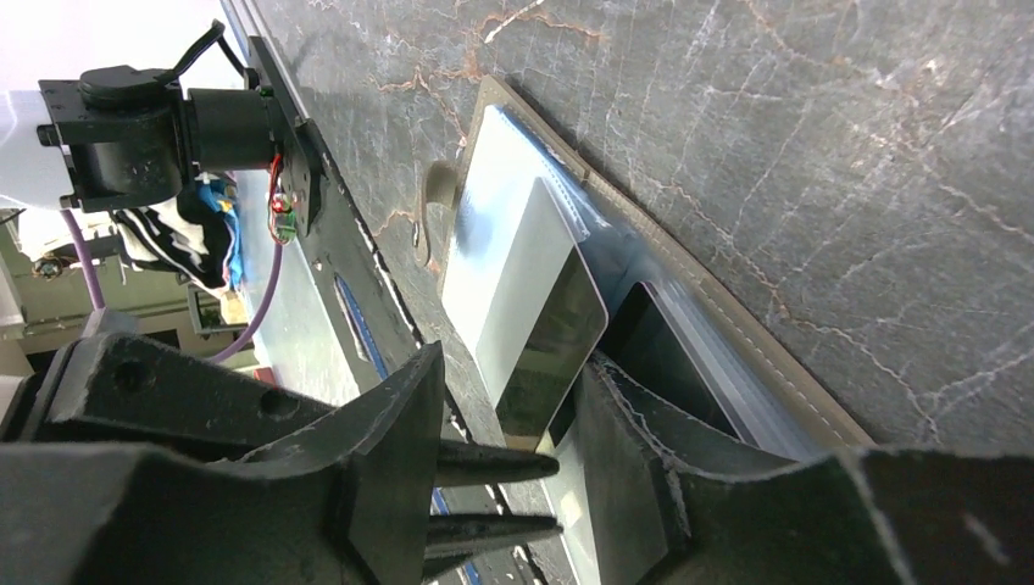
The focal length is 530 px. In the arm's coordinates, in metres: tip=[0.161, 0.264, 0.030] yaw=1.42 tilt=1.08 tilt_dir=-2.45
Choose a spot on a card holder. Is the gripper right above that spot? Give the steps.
Card holder: pixel (720, 366)
Going straight down, the gripper lands at: (534, 346)
Gap right in the image ~ 0.055 m
Gap up in the image ~ 0.010 m (as if seen from straight overhead; perspective puts the point's pixel below the landing spot)
Image right, in the arm's axes = (cos(yaw), sin(yaw)) = (cos(1.42), sin(1.42)) = (0.150, 0.989)
Image up, in the arm's axes = (-sin(yaw), cos(yaw)) = (-0.989, 0.150)
Move = gap right * image right + gap up * image up = 0.055 * (0.150, 0.989) + 0.010 * (-0.989, 0.150) = (-0.002, 0.056) m
Target = tip + move = (0.161, 0.264) + (-0.002, 0.056) = (0.159, 0.320) m
Length of the move = sqrt((-0.002)**2 + 0.056**2) = 0.056 m
Lined up (within 0.02 m)? 0.056 >= 0.02, so no
